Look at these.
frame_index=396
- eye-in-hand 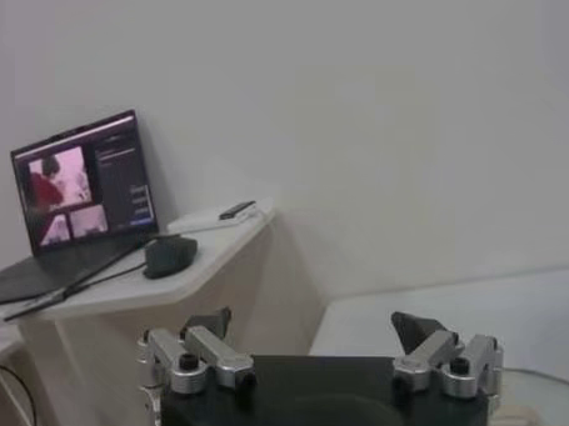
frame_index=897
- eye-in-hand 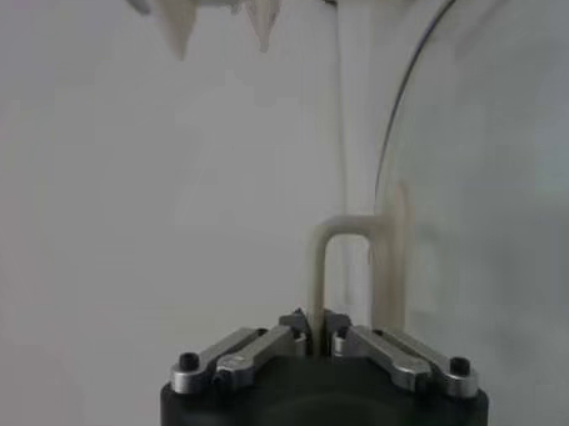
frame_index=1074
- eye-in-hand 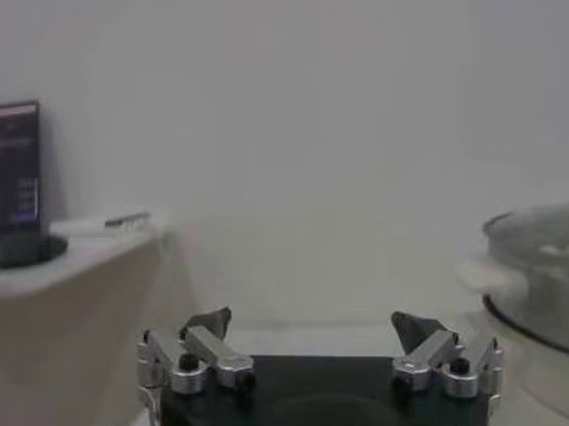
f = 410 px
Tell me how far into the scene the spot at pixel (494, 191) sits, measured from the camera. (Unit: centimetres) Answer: About 65.5 cm.
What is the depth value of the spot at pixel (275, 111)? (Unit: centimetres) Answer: About 70.6 cm.
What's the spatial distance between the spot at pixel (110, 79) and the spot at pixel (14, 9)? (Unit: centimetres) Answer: About 22.8 cm.
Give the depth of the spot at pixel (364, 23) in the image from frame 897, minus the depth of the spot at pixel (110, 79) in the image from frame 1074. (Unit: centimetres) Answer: -31.2 cm.
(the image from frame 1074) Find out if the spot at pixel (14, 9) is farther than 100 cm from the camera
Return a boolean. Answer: False
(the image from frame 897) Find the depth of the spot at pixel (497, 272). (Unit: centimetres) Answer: About 23.5 cm.
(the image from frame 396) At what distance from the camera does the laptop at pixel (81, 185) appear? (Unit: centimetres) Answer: About 87.2 cm.
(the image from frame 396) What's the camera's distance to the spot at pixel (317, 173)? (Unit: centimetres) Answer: About 74.2 cm.
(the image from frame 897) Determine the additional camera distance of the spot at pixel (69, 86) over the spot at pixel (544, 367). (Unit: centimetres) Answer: About 37.1 cm.
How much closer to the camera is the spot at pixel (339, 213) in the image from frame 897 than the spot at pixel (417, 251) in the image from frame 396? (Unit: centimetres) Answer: 13.6 cm.
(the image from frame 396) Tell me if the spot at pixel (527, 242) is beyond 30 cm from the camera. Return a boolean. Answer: True
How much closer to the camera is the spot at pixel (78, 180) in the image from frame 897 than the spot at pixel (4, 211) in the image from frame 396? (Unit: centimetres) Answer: 42.3 cm.
